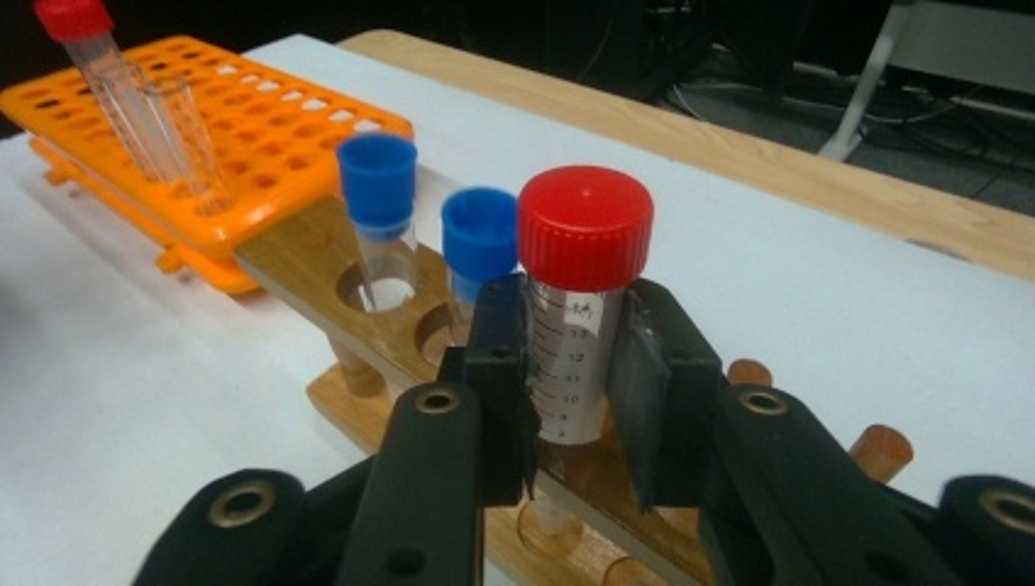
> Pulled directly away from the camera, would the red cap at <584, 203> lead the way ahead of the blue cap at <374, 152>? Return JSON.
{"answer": "no"}
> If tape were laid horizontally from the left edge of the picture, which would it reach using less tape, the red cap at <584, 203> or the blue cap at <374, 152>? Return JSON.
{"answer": "the blue cap"}
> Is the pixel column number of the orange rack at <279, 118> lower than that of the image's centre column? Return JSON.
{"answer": "yes"}
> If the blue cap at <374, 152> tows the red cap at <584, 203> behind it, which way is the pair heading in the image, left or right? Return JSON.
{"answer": "left"}
